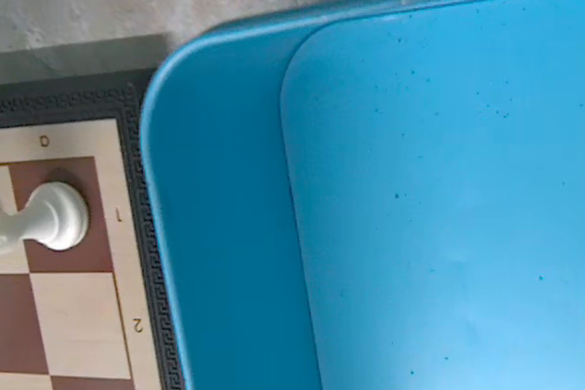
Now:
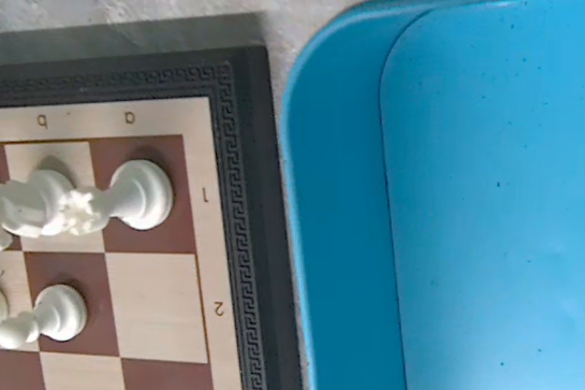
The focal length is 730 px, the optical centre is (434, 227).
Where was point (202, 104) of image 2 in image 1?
[110, 126]
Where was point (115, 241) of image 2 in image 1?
[37, 262]
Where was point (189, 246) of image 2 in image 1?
[107, 265]
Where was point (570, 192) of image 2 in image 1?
[465, 202]
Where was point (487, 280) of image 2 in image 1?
[393, 291]
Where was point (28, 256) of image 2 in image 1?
out of view
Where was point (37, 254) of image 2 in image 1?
out of view
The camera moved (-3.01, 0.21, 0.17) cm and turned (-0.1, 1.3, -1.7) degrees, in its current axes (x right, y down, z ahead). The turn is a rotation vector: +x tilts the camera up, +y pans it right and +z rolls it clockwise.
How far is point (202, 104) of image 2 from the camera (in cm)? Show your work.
In image 1: (110, 126)
Lens distortion: small, but non-square pixels can throw off triangulation
Depth ≈ 19.6 cm
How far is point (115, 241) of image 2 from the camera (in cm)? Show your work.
In image 1: (37, 262)
Lens distortion: small
With the camera's turn undone = (37, 262) rotated by (0.1, -1.3, 1.7) degrees = (14, 249)
Disparity in x = 14 − 115 = -101 px
Pixels from centre = 14 − 434 = -420 px
Depth = (focal length × move right − pixels from centre × move ahead) ÷ disparity = (730 × (-3.01) − (-420) × 0.17) ÷ (-101) = (-2197.3 − (-71.4)) ÷ (-101) = -2125.9 ÷ (-101) = 21.0 cm
